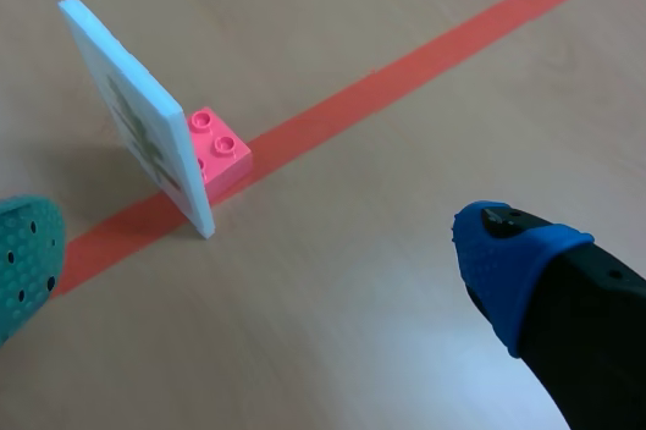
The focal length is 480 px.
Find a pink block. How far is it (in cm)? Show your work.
Position in the image: (225, 156)
Opposite edges: (210, 108), (232, 184)
Apparent size = sqrt((232 - 210)^2 + (184 - 108)^2) = 79 px
Physical size: about 3.5 cm
Depth = focal length * physical size / apparent size = 480 * 3.5 / 79 = 21.3 cm
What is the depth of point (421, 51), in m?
0.266
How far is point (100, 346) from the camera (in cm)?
19.5
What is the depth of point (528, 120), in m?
0.254
